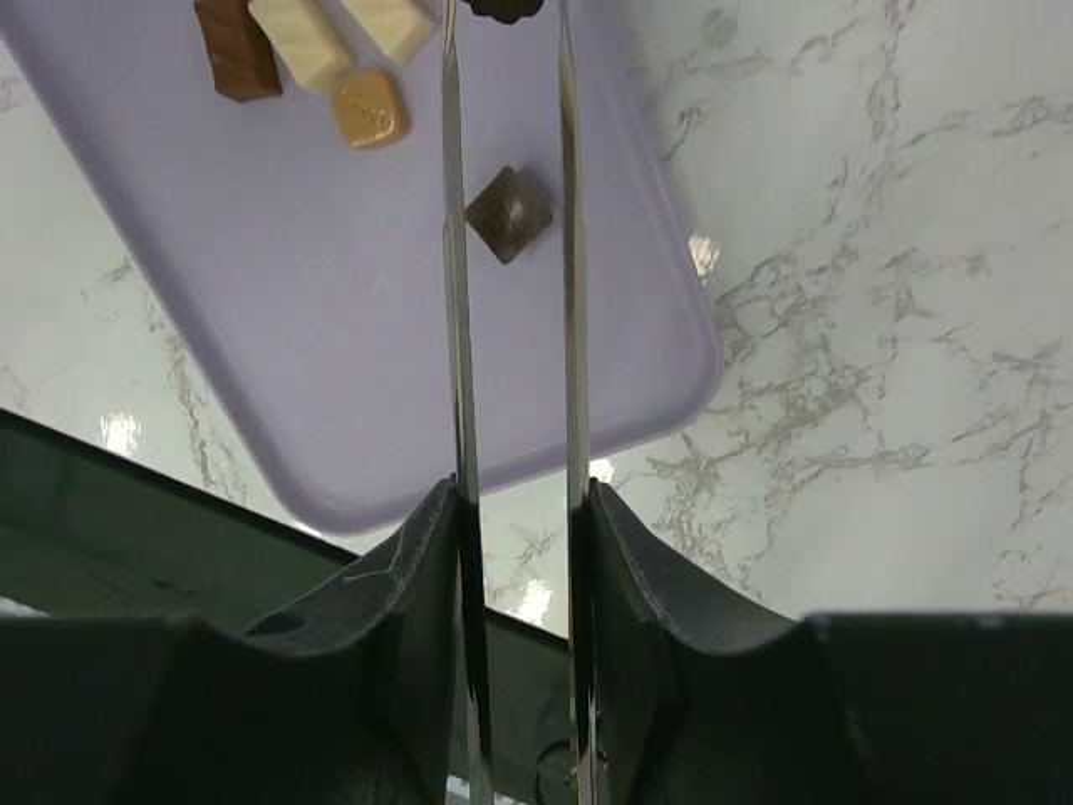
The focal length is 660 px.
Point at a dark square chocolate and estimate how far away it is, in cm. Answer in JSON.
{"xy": [508, 213], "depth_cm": 24.7}
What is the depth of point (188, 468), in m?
0.337
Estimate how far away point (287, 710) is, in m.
0.048
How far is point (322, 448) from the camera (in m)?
0.318
